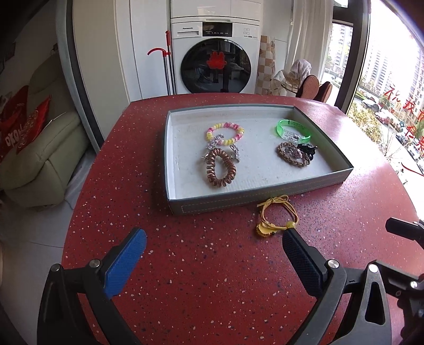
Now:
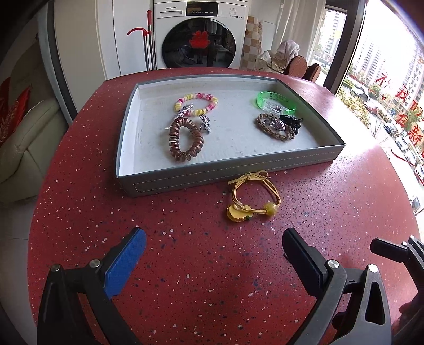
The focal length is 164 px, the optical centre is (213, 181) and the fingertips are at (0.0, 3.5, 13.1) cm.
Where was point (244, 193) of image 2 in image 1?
[269, 214]
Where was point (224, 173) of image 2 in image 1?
[253, 197]
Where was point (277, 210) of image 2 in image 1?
[295, 227]
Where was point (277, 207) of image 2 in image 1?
[295, 224]
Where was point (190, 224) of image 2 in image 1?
[227, 239]
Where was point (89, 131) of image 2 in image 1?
[124, 152]
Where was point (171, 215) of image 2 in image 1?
[211, 231]
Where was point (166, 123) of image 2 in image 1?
[200, 151]
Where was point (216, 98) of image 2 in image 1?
[242, 128]
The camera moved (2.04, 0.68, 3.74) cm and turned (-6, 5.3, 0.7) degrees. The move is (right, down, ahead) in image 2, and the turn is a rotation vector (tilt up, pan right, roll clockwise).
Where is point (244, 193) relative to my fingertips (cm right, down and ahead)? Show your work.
In image 1: (269, 214)
Lens distortion: small
With the camera's turn undone = (269, 214) rotated by (6, -5.3, -0.7) degrees = (252, 195)
Shift in x = 252 - 244 = 8 px, too small to triangulate
Depth by eye ≈ 16.3 cm
Right of the camera = (x - centre x) × depth / focal length = (244 - 213) × 16.3 / 164 = 3.1 cm
Down from the camera = (y - centre y) × depth / focal length = (193 - 181) × 16.3 / 164 = 1.2 cm
Offset = (right, down, depth) - fingertips = (3.1, 1.2, 16.3) - (0.0, 3.5, 13.1) = (3.1, -2.3, 3.2) cm
Would the fingertips close on that exact spot? no
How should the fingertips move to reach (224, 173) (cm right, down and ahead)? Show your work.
In image 1: (253, 197)
Lens distortion: too large to triangulate
Depth by eye ≈ 15.4 cm
Right of the camera = (x - centre x) × depth / focal length = (224 - 213) × 15.4 / 164 = 1.0 cm
Down from the camera = (y - centre y) × depth / focal length = (173 - 181) × 15.4 / 164 = -0.8 cm
Offset = (right, down, depth) - fingertips = (1.0, -0.8, 15.4) - (0.0, 3.5, 13.1) = (1.0, -4.3, 2.3) cm
Would the fingertips close on that exact spot? no
